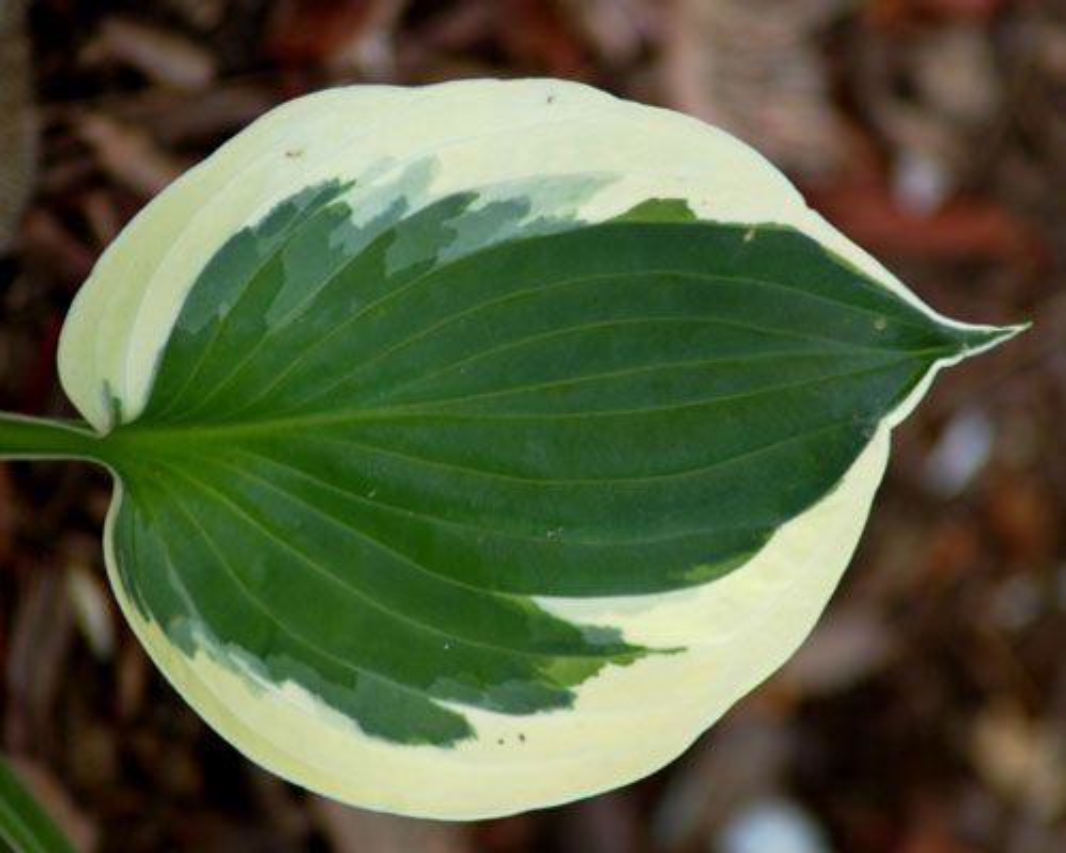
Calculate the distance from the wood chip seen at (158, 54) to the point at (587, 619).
5.9 inches
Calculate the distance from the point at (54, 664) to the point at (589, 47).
6.7 inches
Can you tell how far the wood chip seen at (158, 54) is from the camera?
16.3 inches
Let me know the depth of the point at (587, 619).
12.8 inches
